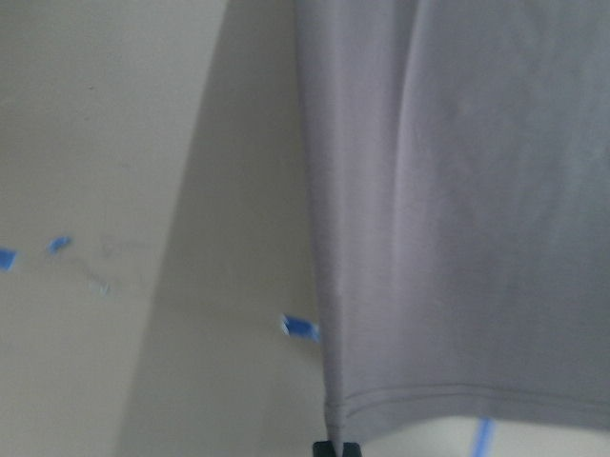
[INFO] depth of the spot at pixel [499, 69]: 11.3 in
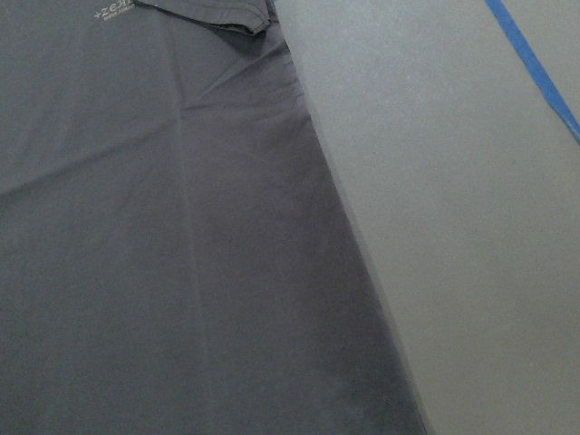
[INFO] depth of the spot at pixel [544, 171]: 10.8 in
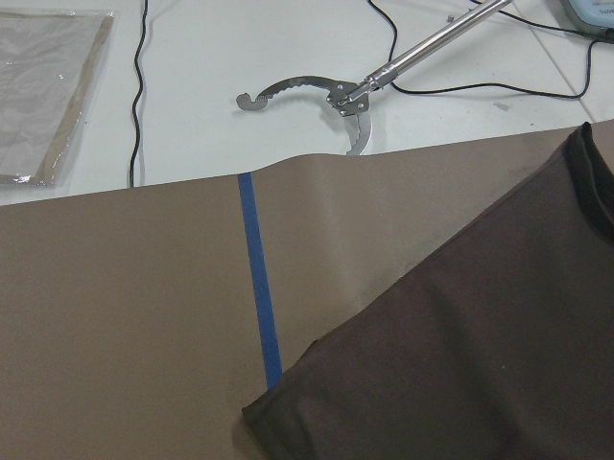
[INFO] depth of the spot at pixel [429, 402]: 10.3 in
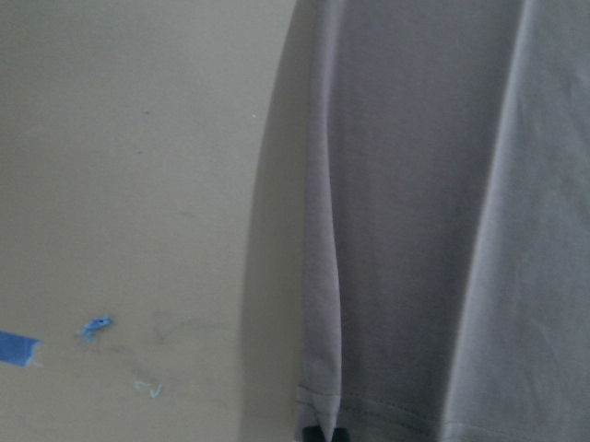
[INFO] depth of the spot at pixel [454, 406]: 7.5 in
